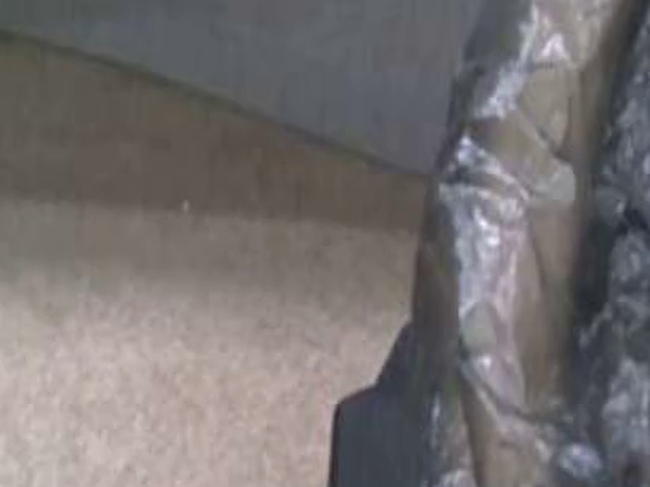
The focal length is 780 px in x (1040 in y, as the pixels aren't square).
please estimate depth for point (192, 377)
Report lengths in cm. Leave out the unit. 52.2
Find the distance between point (291, 23) and the camera. Report lengths in cm. Leave out the unit. 55.8
Need depth of point (71, 468) from the camera. Report lengths in cm. Leave out the unit. 48.4
Depth of point (117, 420) from the viewer, in cm? Leave out the unit. 50.2
